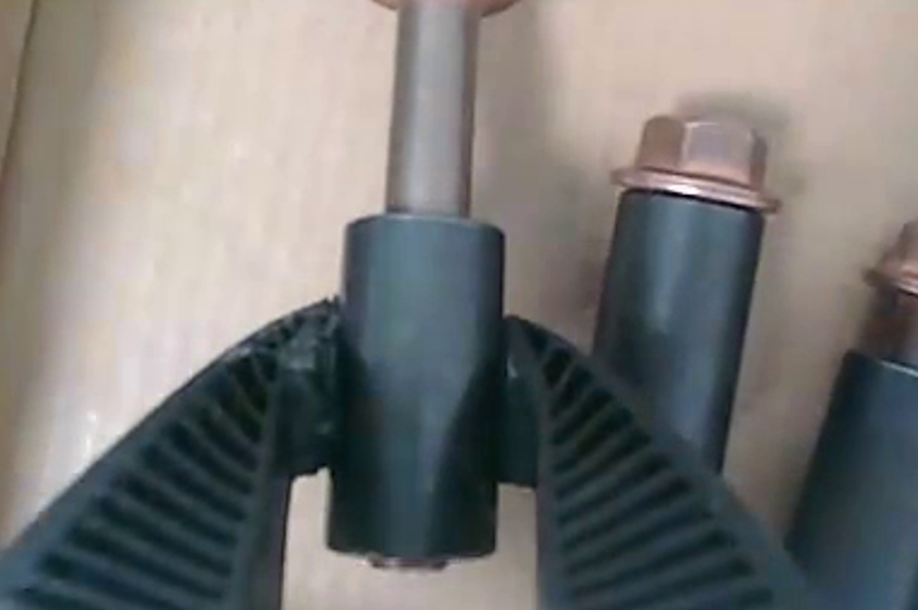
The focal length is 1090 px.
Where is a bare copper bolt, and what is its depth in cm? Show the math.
Location: (710, 159)
Endpoints: (694, 197), (707, 118)
Apparent span = √((707 − 694)² + (197 − 118)²) = 80 px
Physical span ≈ 1.1 cm
Distance = focal length × physical span ÷ apparent span = 1090 × 1.1 ÷ 80 = 15.0 cm
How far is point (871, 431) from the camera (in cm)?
14.7
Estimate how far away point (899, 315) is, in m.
0.154
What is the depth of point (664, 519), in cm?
9.3
